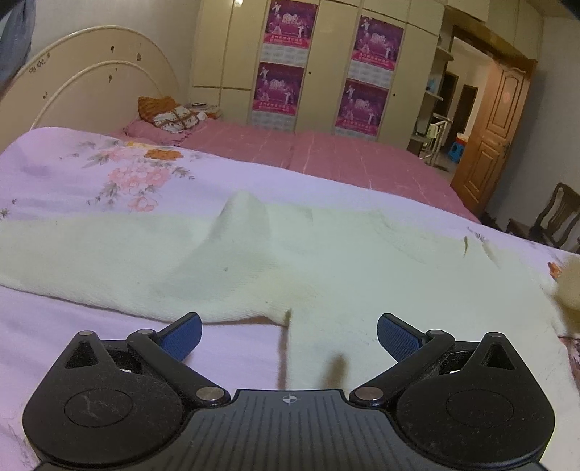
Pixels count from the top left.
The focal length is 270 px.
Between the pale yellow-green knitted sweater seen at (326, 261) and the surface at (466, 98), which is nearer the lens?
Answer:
The pale yellow-green knitted sweater seen at (326, 261)
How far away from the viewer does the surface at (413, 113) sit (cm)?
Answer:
About 212.6 centimetres
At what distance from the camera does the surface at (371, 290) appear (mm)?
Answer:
About 206 millimetres
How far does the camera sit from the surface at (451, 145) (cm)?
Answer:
About 500.4 centimetres
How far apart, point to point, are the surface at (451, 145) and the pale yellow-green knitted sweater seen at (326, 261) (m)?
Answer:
About 6.460 metres
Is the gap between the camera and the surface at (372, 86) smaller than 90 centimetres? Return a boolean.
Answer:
False
